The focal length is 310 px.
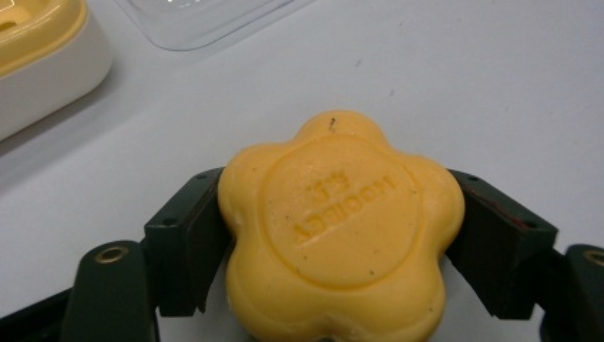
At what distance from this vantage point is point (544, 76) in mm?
136

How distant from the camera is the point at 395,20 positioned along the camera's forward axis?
15.6 cm

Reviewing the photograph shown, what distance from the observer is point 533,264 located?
0.212ft

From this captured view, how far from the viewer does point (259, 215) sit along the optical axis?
64 mm

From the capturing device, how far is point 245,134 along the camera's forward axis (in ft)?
0.41

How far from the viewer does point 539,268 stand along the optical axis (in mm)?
65

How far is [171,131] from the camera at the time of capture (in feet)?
0.41

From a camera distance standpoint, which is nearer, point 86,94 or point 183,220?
point 183,220

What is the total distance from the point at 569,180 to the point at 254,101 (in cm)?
12.4

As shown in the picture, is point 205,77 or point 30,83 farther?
point 205,77

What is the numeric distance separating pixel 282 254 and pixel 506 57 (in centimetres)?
14.5

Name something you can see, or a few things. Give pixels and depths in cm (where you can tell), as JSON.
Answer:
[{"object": "soap dish", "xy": [43, 54], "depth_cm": 10.5}, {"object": "clear lid", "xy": [198, 17]}]

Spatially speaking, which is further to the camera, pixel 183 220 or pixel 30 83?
pixel 30 83

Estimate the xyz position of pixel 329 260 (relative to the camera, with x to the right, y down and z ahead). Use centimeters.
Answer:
(0.5, 1.7, 6.0)

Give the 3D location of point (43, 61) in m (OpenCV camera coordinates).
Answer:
(-0.089, -0.038, 0.106)

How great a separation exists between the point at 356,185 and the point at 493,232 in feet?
0.11

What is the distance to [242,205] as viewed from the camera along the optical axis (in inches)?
2.63

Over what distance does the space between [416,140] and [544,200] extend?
0.159 ft
